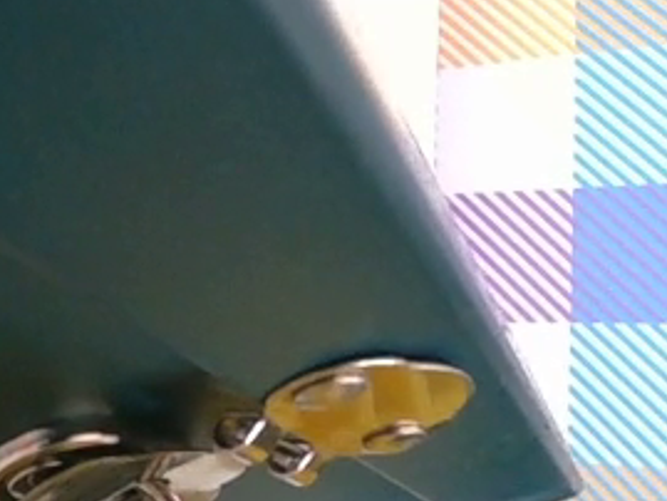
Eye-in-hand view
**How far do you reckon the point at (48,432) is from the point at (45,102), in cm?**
4.0 centimetres

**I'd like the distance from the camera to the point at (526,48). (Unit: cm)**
70.8 centimetres

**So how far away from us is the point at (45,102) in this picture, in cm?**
4.3 centimetres

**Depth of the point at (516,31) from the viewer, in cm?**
71.2 centimetres

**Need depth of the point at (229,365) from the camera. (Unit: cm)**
6.9 centimetres

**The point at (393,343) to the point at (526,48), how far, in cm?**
66.1 centimetres

